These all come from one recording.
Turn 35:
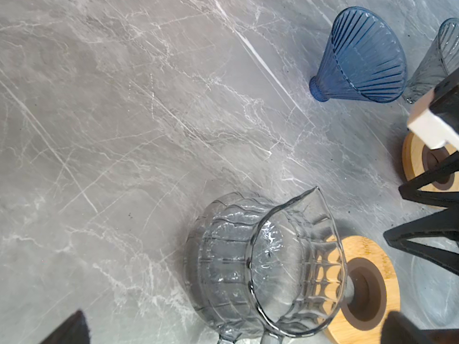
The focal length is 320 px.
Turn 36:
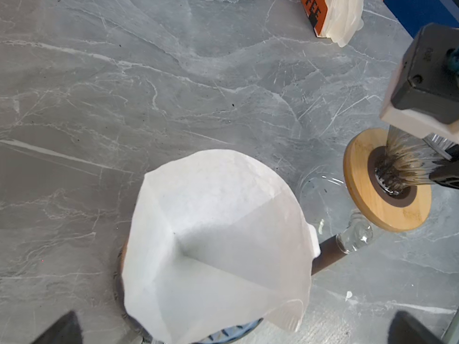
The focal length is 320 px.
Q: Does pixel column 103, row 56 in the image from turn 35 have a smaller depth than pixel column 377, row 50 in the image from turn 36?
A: yes
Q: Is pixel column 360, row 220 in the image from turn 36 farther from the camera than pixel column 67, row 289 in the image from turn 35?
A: yes
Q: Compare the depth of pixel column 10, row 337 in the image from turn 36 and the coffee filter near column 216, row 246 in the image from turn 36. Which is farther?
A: pixel column 10, row 337 in the image from turn 36
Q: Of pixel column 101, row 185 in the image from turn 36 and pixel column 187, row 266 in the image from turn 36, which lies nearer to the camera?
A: pixel column 187, row 266 in the image from turn 36
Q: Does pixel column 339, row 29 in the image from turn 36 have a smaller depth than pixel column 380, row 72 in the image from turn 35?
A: no
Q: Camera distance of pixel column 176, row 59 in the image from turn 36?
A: 42.2 cm
